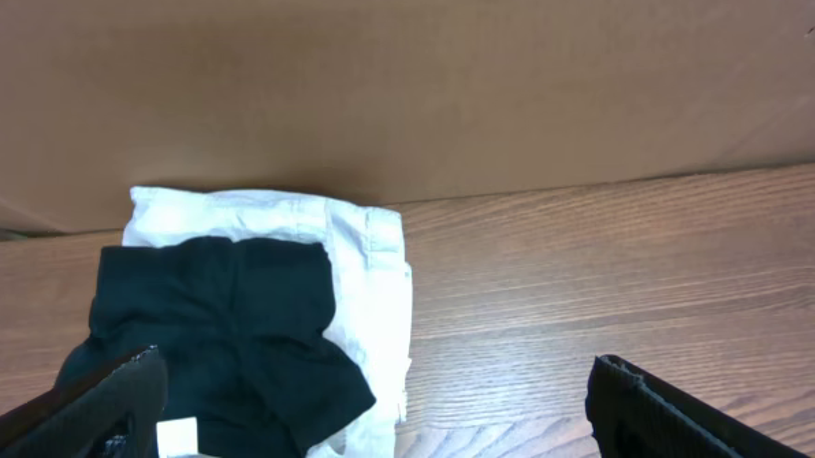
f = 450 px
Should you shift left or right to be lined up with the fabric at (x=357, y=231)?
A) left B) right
A
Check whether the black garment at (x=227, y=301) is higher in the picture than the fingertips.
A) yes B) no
A
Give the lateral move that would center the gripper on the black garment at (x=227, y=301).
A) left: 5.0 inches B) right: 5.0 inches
A
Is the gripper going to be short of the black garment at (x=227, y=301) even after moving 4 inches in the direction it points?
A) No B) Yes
B
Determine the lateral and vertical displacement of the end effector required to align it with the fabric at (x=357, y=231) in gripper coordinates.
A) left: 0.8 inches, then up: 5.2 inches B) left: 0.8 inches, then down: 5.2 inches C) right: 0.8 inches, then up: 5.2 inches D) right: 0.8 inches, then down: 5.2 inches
B
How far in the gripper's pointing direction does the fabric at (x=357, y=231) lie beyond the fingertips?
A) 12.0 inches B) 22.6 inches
A
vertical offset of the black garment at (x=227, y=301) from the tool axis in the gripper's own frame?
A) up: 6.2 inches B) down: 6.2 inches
B
